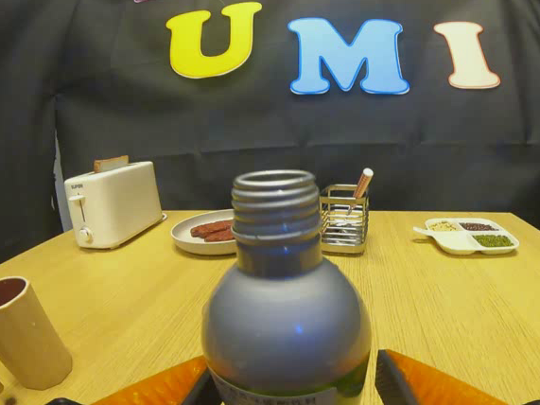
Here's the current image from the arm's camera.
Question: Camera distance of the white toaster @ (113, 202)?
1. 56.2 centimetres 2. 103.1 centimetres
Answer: 1.

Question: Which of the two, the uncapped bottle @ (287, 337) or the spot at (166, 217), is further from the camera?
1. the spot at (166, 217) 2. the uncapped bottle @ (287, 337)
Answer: 1.

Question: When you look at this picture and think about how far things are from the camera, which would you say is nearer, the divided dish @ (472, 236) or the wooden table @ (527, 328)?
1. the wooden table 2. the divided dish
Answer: 1.

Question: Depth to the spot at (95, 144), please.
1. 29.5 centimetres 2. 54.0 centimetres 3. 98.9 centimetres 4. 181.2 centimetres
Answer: 3.

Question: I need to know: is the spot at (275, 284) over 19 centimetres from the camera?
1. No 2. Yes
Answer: 1.

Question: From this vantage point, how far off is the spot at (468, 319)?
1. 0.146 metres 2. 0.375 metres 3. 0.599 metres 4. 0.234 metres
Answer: 4.

